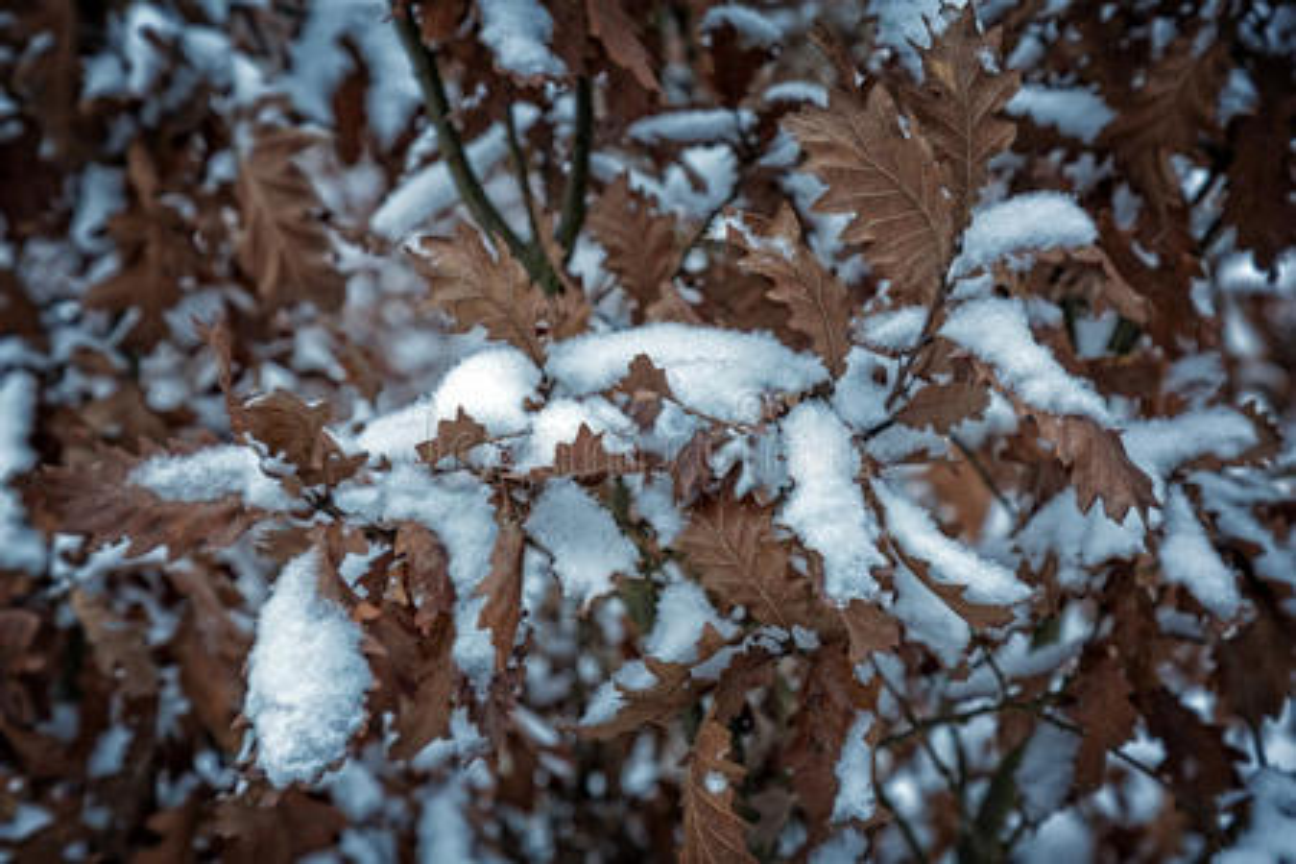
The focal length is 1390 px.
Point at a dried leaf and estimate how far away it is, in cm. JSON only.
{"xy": [136, 508], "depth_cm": 52.9}
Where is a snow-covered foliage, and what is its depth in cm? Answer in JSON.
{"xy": [303, 678], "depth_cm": 50.0}
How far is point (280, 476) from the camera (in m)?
0.507
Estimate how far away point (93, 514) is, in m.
0.528
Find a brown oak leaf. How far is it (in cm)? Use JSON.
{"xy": [882, 188], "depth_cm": 47.0}
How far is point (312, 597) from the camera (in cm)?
51.6
